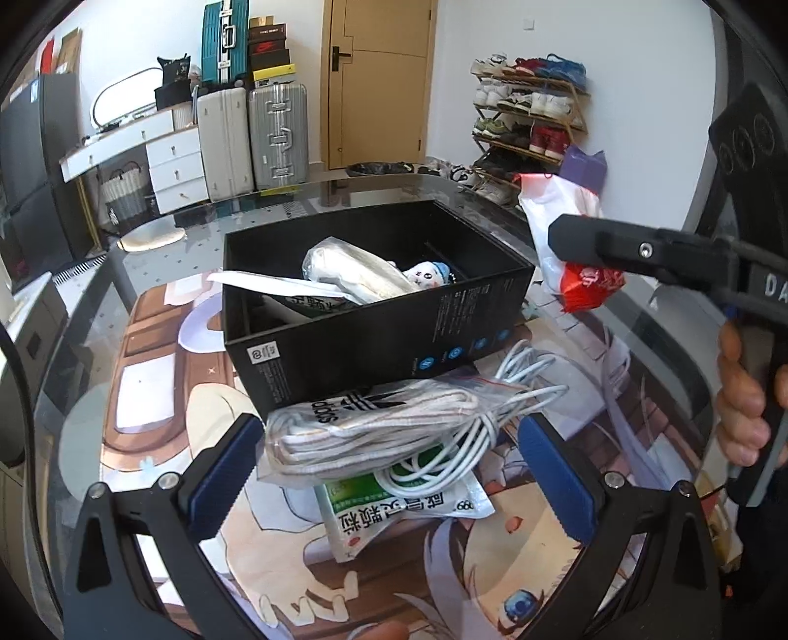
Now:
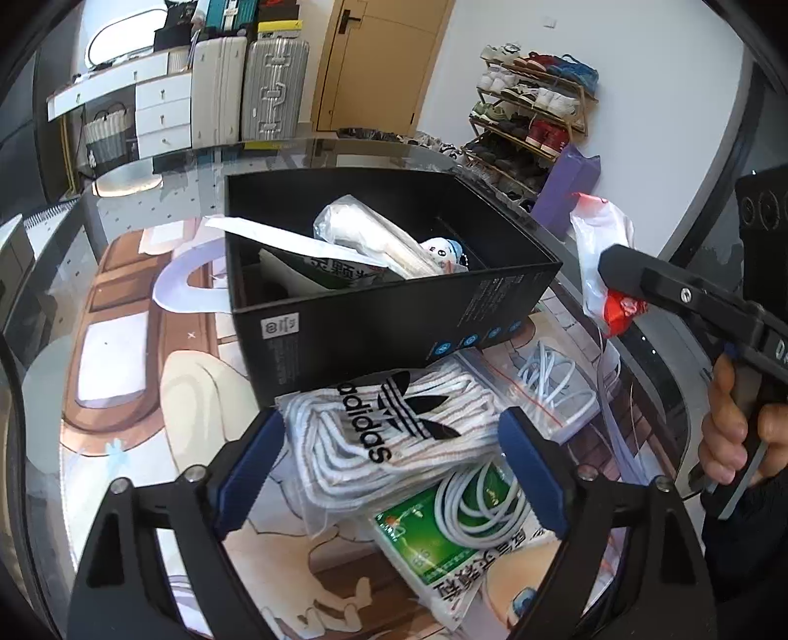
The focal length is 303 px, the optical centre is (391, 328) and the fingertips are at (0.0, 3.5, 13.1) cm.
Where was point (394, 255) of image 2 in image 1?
[368, 285]
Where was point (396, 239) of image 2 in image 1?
[371, 270]
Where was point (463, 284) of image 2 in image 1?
[424, 302]
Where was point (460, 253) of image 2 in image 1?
[447, 274]
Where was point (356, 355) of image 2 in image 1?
[339, 375]
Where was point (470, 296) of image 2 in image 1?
[435, 312]
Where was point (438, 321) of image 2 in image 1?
[411, 338]
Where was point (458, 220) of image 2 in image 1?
[443, 242]
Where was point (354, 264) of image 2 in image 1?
[322, 298]
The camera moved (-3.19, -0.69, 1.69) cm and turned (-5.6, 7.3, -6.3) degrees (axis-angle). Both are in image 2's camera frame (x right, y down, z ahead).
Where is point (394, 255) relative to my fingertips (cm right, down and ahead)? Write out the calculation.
Same point in image 1: (368, 285)
Lens distortion: small
With the camera's turn undone = (368, 285) rotated by (5.6, -7.3, 6.3) degrees = (335, 249)
Shift in x = 335 − 394 = -59 px
Pixels from centre = 335 − 391 = -56 px
Depth = (focal length × move right − pixels from centre × move ahead) ÷ shift = (303 × (-3.19) − (-56) × 1.69) ÷ (-59) = (-966.57 − (-94.64)) ÷ (-59) = -871.93 ÷ (-59) = 14.8 cm
Right of the camera = (x − centre x) × depth ÷ focal length = (394 − 391) × 14.8 ÷ 303 = 0.1 cm
Down from the camera = (y − centre y) × depth ÷ focal length = (255 − 328) × 14.8 ÷ 303 = -3.6 cm
From the fingertips = (right, down, depth) − fingertips = (0.1, -3.6, 14.8) − (0.0, 3.5, 13.1) = (0.1, -7.1, 1.7) cm
Is that point where the fingertips would close? no
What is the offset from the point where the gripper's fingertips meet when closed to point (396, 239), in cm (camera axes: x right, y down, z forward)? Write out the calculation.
Same point in image 1: (371, 270)
Lens distortion: small
With the camera's turn undone = (371, 270) rotated by (5.6, -7.3, 6.3) degrees = (339, 233)
Shift in x = 339 − 396 = -57 px
Pixels from centre = 339 − 391 = -52 px
Depth = (focal length × move right − pixels from centre × move ahead) ÷ shift = (303 × (-3.19) − (-52) × 1.69) ÷ (-57) = (-966.57 − (-87.88)) ÷ (-57) = -878.69 ÷ (-57) = 15.4 cm
Right of the camera ≈ 0.3 cm
Down from the camera ≈ -4.7 cm
From the fingertips = (right, down, depth) − fingertips = (0.3, -4.7, 15.4) − (0.0, 3.5, 13.1) = (0.3, -8.2, 2.3) cm
Is that point where the fingertips would close? no
